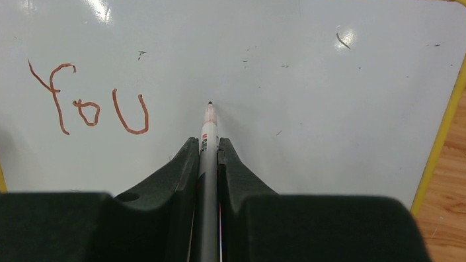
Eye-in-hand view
When adding a border on one side to centre the writing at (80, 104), which side gets the border, left or right? Answer: left
To keep a napkin apart from the whiteboard at (324, 70), which side of the photo, right or left, should it be placed on? Answer: left
